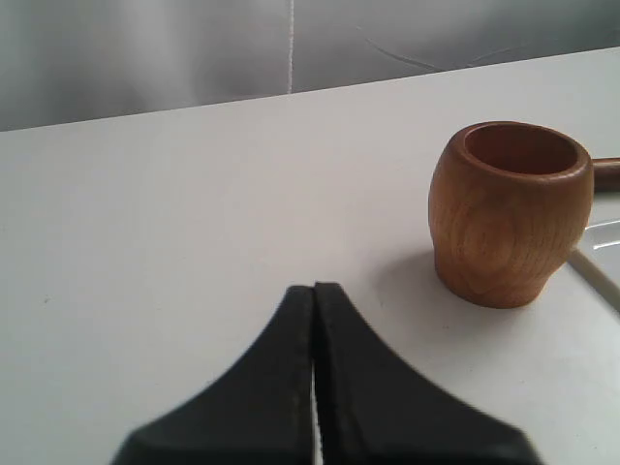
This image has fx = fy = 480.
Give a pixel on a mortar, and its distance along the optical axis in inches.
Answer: (509, 213), 10.8 inches
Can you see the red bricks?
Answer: No
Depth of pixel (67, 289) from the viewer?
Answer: Close to 15.9 inches.
